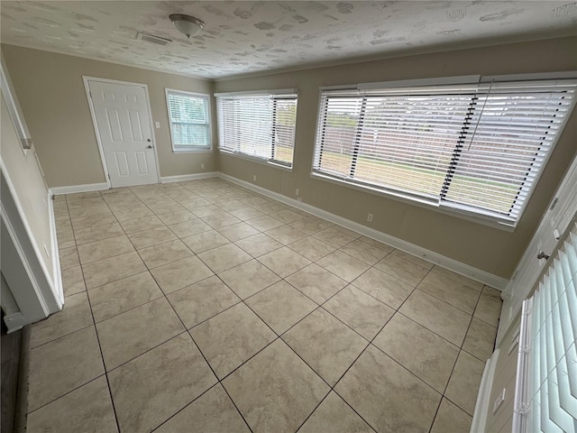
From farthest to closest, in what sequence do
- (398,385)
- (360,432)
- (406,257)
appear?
(406,257), (398,385), (360,432)

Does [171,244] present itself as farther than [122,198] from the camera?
No

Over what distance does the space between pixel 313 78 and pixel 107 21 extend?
2.50 metres

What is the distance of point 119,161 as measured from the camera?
452 cm

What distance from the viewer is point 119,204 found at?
386 centimetres

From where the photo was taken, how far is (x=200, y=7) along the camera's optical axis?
1.82 meters

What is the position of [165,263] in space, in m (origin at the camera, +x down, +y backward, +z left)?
(0.51, -2.42, 1.33)

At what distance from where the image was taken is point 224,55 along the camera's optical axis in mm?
3164

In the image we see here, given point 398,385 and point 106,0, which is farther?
point 106,0

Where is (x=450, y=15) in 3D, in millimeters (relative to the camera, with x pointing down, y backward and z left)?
(-1482, -1650, -1196)

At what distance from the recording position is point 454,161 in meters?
2.42

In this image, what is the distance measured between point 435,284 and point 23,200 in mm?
3741

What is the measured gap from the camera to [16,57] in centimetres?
325

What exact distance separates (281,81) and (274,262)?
10.4ft

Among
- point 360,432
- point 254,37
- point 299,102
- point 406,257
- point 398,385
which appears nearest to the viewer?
point 360,432

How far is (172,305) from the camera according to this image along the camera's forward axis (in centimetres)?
190

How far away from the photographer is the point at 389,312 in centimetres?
201

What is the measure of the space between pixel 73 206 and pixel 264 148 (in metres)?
3.39

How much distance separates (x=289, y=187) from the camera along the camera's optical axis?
14.1 ft

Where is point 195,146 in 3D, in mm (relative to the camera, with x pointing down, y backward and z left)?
(-1736, -5551, 2318)

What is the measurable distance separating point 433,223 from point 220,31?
3176 millimetres

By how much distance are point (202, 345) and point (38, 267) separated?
49.1 inches

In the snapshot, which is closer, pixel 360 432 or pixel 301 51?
pixel 360 432
